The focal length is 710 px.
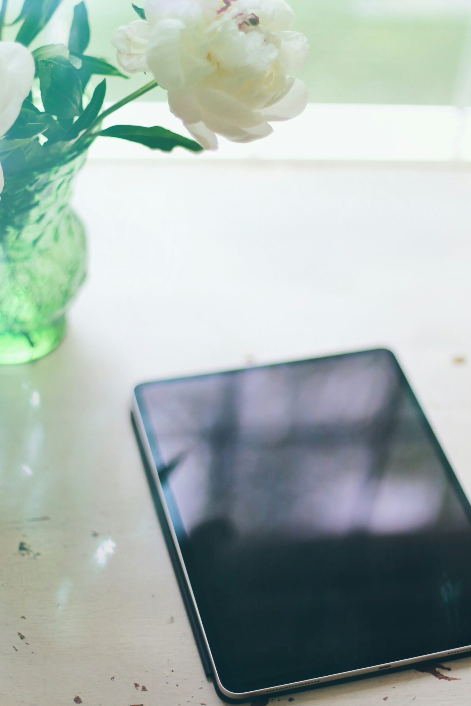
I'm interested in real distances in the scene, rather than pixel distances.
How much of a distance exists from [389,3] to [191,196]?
3338 mm

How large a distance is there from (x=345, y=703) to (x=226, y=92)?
42cm

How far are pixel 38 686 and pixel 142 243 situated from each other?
0.47 metres

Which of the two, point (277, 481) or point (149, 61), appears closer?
point (149, 61)

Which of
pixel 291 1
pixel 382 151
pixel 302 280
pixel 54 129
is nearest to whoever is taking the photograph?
pixel 54 129

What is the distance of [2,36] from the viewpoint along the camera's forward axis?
0.55 m

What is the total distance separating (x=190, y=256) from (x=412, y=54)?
2938 mm

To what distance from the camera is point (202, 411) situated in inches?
25.2

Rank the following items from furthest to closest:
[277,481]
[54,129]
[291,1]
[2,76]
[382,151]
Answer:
[291,1] > [382,151] > [277,481] > [54,129] > [2,76]

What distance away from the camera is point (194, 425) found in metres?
0.63

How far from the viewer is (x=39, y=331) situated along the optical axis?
26.2 inches

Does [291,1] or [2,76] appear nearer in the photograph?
[2,76]

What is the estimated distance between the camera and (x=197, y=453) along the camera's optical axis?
61cm

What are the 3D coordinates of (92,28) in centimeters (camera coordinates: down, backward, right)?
(-92, -198, -40)

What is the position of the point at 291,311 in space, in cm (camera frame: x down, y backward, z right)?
(-4, -76, 6)

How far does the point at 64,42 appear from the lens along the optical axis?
40.1 inches

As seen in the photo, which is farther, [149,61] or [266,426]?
[266,426]

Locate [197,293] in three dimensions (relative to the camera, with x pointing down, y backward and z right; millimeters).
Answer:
(-65, -770, -41)

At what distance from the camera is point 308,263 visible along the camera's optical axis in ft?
2.64

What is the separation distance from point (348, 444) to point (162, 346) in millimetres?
213

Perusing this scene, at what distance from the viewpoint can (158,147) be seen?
496 millimetres

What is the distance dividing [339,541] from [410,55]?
3.22 m

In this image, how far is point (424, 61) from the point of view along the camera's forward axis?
10.5 feet
